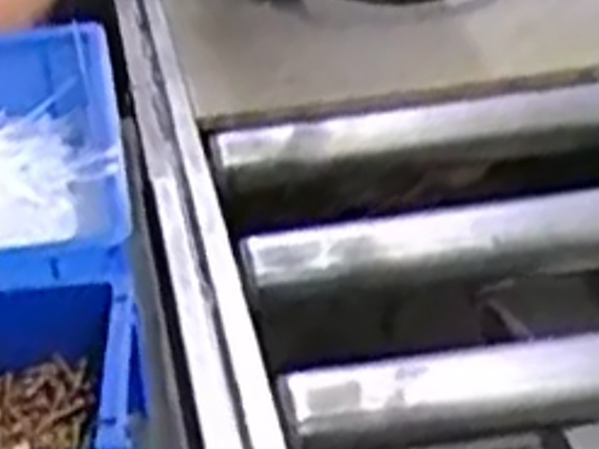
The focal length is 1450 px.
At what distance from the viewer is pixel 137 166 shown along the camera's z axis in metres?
0.966

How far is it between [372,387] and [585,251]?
227mm

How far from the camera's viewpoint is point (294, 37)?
1200 millimetres

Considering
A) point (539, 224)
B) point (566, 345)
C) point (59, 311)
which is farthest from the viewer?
point (539, 224)

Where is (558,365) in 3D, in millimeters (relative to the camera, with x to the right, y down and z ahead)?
(138, 76, 812)

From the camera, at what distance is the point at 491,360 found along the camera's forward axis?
807mm

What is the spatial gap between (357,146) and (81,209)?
0.276m

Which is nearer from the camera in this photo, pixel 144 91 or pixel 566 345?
pixel 566 345

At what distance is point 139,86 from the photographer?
108.9 centimetres

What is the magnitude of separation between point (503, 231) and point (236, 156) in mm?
211

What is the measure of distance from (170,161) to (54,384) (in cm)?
30.9

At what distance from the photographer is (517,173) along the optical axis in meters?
1.137

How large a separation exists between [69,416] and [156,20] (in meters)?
0.568

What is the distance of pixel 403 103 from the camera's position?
1070mm

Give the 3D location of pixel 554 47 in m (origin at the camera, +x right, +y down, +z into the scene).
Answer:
(0.192, -0.136, 1.162)

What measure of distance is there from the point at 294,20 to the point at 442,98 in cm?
19.1

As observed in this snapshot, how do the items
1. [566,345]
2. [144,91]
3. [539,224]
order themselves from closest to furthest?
1. [566,345]
2. [539,224]
3. [144,91]

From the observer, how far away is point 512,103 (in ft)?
3.541

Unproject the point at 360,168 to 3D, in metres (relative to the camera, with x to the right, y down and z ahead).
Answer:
(0.043, -0.041, 1.079)

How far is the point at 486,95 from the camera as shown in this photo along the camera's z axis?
1.066 metres

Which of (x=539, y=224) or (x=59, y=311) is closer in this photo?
(x=59, y=311)

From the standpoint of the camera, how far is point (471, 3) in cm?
118.6

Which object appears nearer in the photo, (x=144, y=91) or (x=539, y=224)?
(x=539, y=224)
